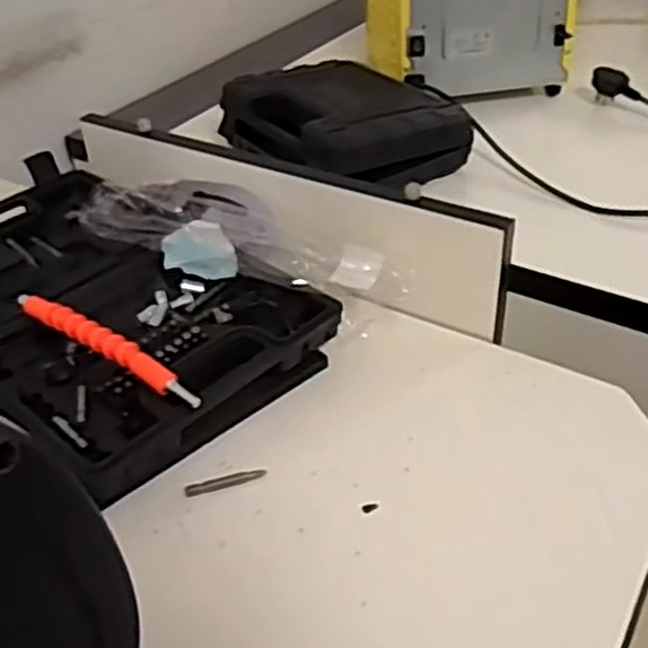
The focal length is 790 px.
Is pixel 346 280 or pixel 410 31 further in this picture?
pixel 410 31

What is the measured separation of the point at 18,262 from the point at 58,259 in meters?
0.030

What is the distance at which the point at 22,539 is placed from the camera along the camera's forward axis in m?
0.286

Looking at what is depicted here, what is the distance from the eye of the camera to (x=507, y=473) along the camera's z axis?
467 millimetres

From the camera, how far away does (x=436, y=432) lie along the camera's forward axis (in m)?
0.492

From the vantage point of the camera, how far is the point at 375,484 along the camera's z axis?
464 millimetres

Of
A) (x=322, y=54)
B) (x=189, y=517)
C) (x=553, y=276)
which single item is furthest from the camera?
(x=322, y=54)

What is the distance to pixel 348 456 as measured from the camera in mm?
482

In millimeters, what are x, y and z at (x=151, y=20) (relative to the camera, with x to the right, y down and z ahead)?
(-202, -355, 906)

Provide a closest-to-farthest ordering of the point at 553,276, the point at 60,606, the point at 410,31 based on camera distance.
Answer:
the point at 60,606 → the point at 553,276 → the point at 410,31

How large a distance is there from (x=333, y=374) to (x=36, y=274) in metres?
0.256

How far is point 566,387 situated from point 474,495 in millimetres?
116

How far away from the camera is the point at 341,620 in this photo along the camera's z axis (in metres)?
0.399

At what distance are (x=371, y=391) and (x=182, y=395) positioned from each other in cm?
13.0

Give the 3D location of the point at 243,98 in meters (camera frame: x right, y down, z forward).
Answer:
(-0.076, -0.213, 0.737)

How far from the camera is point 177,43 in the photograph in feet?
3.076

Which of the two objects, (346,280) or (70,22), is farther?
(70,22)

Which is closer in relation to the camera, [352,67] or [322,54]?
[352,67]

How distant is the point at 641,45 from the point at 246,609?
940 millimetres

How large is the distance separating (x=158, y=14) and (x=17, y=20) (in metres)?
0.185

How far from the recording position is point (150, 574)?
0.419 m

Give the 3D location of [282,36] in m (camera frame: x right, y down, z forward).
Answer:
(-0.059, -0.413, 1.115)

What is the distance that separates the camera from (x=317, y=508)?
1.491ft
